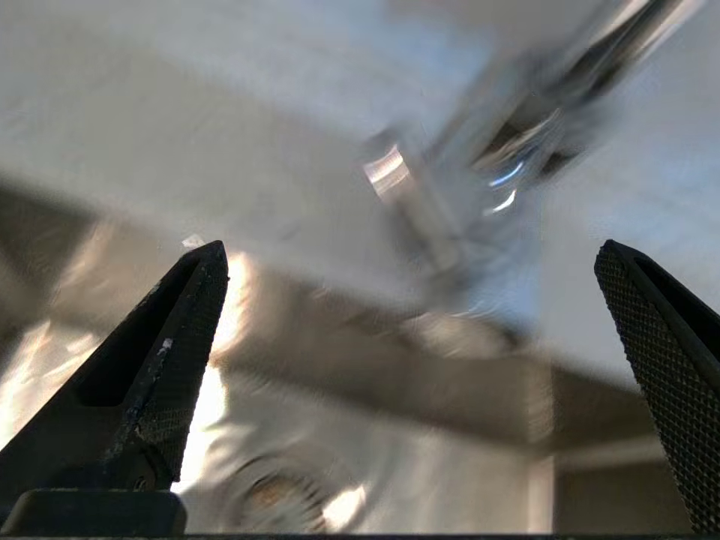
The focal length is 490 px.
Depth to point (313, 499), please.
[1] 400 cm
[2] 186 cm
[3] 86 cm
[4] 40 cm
4
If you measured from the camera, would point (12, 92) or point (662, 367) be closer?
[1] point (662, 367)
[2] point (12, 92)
1
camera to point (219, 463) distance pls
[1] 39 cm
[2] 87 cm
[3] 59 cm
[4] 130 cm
1
